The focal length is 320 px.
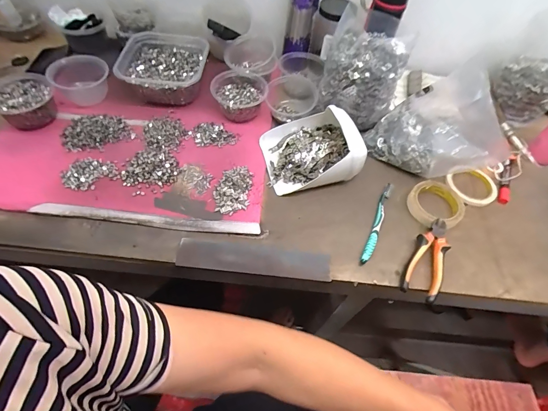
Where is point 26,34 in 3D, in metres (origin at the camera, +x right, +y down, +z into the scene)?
(-0.603, -0.418, 0.771)

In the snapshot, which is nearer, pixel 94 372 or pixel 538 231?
pixel 94 372

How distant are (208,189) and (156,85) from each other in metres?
0.255

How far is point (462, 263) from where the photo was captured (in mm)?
550

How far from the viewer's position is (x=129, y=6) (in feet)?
2.604

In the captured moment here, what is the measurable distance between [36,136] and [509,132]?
3.214ft

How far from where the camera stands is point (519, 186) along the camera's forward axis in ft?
2.097

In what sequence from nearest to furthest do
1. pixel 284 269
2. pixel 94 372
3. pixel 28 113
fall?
pixel 94 372, pixel 284 269, pixel 28 113

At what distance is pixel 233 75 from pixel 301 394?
0.600 m

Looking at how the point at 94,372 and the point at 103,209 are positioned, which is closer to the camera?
the point at 94,372

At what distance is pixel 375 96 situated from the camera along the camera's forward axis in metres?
0.594

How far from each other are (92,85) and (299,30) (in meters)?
0.470

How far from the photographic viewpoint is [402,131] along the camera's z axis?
624 mm

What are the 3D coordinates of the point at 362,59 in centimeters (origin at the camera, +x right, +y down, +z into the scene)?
(16.1, -26.6, 57.7)

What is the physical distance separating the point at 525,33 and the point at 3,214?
1133 millimetres

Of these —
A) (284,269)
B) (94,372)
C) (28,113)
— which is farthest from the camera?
(28,113)

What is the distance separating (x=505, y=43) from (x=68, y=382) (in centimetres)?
101.3

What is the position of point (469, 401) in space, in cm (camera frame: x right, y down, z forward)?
(28.5, 28.5, 46.0)

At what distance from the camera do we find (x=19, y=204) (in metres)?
0.529

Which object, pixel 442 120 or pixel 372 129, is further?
pixel 372 129

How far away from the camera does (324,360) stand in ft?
1.088

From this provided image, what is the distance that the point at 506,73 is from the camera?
72.7 centimetres

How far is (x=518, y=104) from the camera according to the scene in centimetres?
72.4
